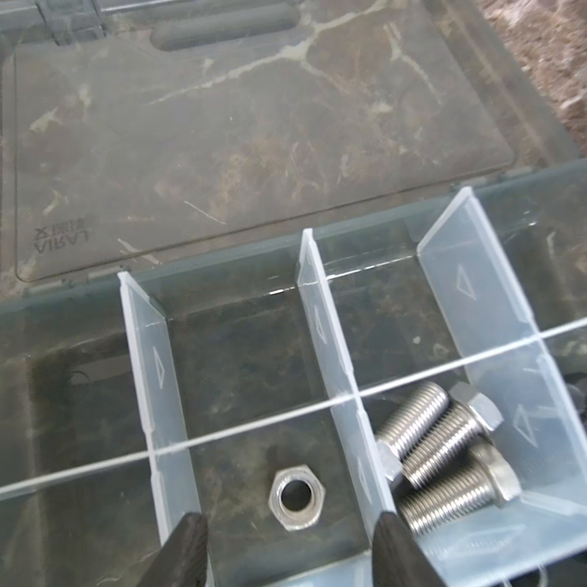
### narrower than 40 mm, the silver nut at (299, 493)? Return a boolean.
true

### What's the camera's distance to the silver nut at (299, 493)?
It's roughly 17.0 cm from the lens.

